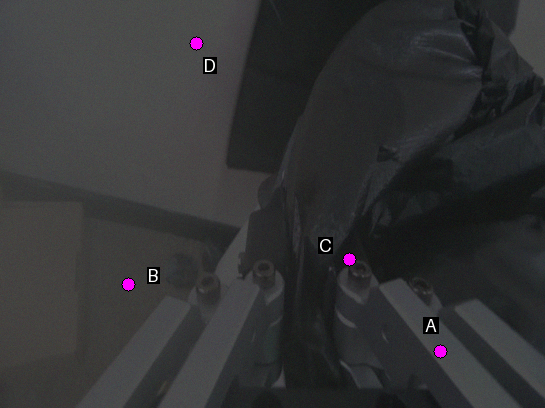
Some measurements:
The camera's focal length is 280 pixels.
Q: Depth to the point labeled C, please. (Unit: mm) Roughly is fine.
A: 97
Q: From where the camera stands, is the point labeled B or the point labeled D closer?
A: point labeled D
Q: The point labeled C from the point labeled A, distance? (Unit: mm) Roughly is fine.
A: 39
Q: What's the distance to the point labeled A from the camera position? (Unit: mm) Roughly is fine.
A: 60
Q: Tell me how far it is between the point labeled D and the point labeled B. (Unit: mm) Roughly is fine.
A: 327
